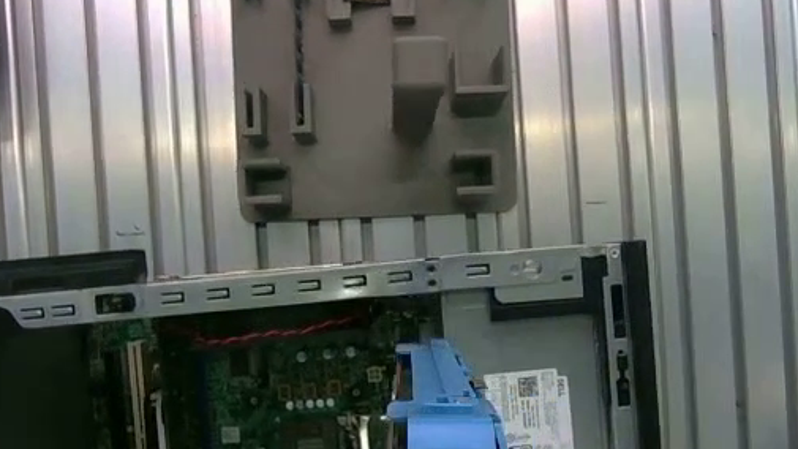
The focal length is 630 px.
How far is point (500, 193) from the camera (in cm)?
47.3
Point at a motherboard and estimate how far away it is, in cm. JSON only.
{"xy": [239, 422], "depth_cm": 45.9}
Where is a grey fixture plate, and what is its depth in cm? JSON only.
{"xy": [331, 149], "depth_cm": 47.1}
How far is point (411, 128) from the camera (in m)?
0.465
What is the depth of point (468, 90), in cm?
43.3
